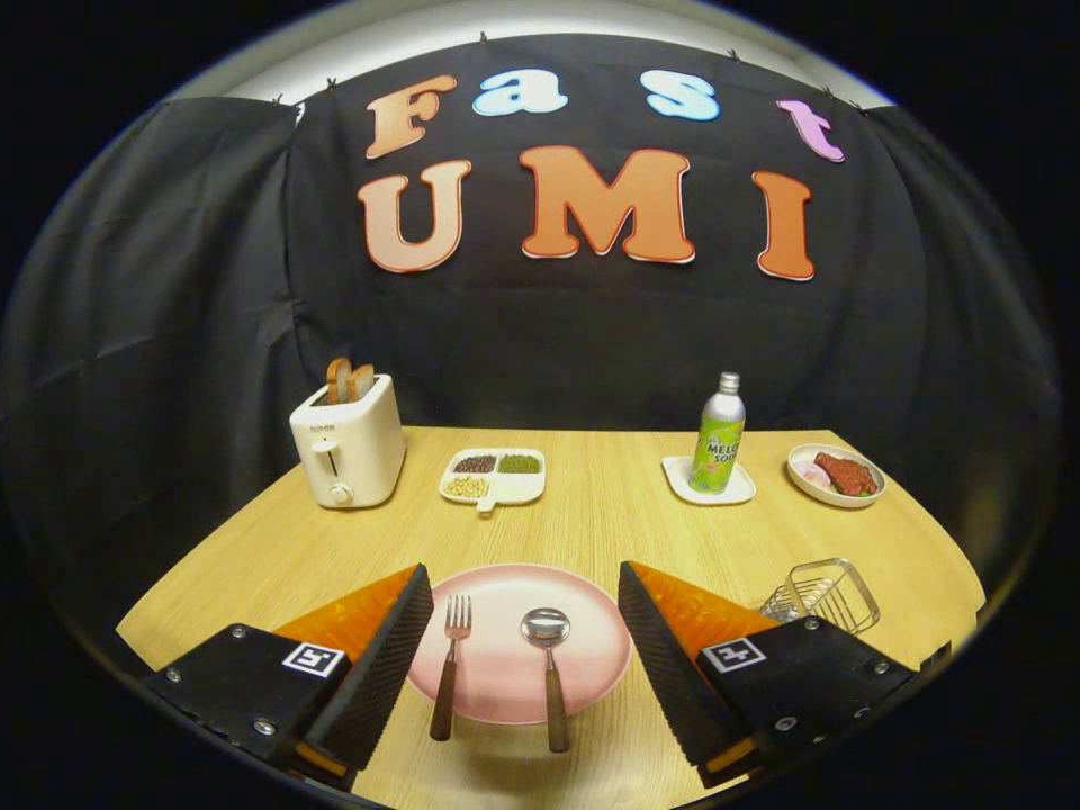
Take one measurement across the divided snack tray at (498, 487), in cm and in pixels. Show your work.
Physical size ≈ 15.4 cm
Opposite edges: (440, 480), (545, 480)
Size in the image = 545 - 440 = 105 px
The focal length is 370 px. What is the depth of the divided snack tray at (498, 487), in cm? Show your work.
Depth = focal length * physical size / size in the image = 370 * 15.4 / 105 = 54.3 cm
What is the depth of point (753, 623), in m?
0.080
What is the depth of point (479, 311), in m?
0.742
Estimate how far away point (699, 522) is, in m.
0.423
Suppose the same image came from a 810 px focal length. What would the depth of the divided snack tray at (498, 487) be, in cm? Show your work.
Depth = focal length * physical size / size in the image = 810 * 15.4 / 105 = 118.8 cm
